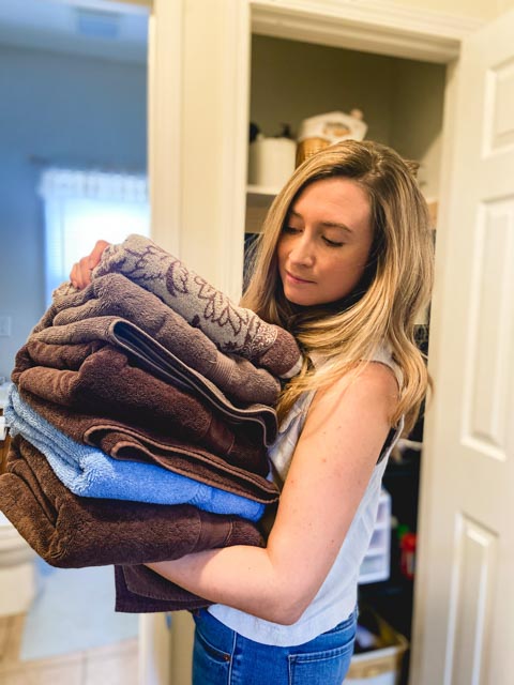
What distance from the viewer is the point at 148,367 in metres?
0.44

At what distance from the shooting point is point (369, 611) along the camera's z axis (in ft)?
4.92

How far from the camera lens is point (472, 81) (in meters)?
1.02

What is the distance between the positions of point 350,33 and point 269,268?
73 cm

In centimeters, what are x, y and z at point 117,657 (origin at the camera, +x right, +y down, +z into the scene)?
(-31, 71, 109)

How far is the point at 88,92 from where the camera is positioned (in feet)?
2.86

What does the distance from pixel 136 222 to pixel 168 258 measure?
0.49 meters

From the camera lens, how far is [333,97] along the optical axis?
1.39 metres

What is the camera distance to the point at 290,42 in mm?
1365

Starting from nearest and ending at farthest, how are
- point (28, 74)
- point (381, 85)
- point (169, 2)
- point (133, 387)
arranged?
point (133, 387) < point (28, 74) < point (169, 2) < point (381, 85)

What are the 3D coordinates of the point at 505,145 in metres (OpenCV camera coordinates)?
(0.49, -0.39, 0.95)

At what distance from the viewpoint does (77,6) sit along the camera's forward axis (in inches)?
35.8

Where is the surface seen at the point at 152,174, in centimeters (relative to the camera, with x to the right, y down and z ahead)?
(-21, -33, 97)

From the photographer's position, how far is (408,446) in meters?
1.51

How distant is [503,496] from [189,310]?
2.82 feet

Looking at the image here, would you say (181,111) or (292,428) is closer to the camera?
(292,428)

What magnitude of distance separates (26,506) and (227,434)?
0.69 ft

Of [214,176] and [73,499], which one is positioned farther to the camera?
[214,176]

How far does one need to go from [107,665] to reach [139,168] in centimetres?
109

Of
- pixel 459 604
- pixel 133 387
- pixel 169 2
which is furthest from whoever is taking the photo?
pixel 459 604

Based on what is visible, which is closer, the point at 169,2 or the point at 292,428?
the point at 292,428

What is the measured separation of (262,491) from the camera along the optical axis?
504 millimetres

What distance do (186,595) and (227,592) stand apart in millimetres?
87
